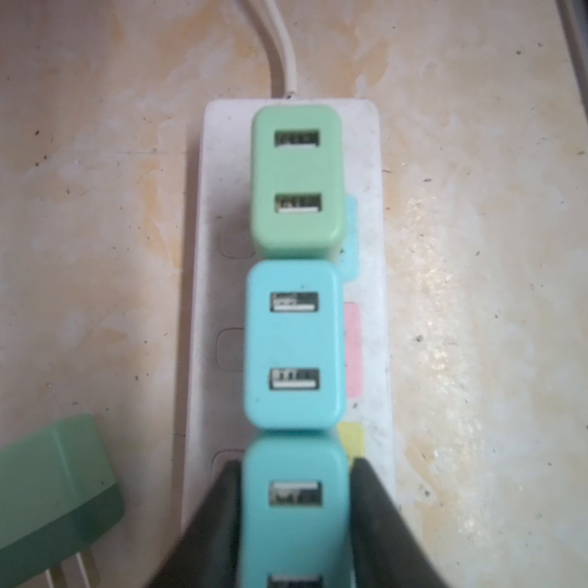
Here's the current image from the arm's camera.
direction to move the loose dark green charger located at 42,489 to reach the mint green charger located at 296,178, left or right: right
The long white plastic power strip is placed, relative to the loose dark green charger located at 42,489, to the right in this shot.
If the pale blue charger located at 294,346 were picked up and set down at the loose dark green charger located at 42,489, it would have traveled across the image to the left.
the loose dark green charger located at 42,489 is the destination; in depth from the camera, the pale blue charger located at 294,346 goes farther
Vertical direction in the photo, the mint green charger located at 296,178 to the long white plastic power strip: down.
